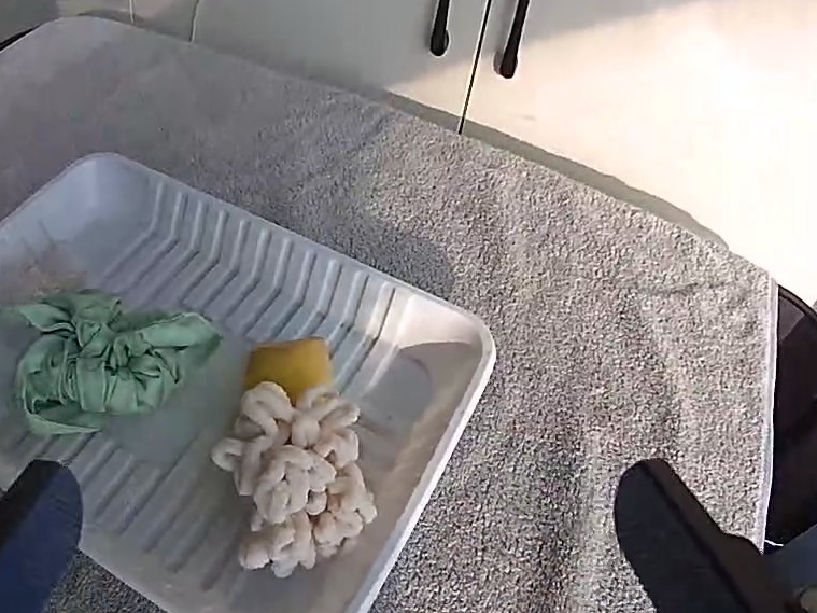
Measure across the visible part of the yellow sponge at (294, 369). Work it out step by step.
Actual size ≈ 3.9 cm
Edges: (244, 376), (330, 365)
Apparent size = sqrt((330 - 244)^2 + (376 - 365)^2) = 87 px
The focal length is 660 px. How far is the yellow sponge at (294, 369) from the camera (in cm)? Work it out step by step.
Distance from the camera = focal length * actual size / apparent size = 660 * 3.9 / 87 = 29.6 cm
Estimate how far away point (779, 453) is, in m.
0.331
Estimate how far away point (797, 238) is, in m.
0.484
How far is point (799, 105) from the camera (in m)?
0.416
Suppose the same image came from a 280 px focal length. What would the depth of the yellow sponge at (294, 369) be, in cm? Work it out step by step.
Distance from the camera = focal length * actual size / apparent size = 280 * 3.9 / 87 = 12.6 cm
